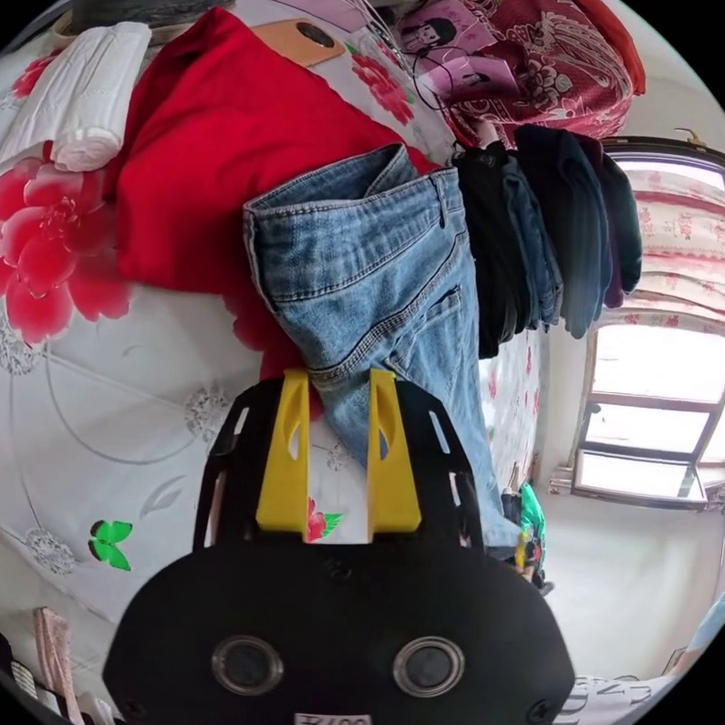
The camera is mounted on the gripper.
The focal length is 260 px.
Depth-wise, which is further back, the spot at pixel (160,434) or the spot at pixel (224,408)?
The spot at pixel (224,408)
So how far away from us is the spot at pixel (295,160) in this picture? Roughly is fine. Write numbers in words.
Thirteen centimetres
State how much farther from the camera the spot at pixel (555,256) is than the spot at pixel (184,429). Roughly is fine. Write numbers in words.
Twenty-three centimetres
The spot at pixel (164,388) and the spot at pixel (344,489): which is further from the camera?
The spot at pixel (344,489)
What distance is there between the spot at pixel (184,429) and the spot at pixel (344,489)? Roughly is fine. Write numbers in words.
Fourteen centimetres
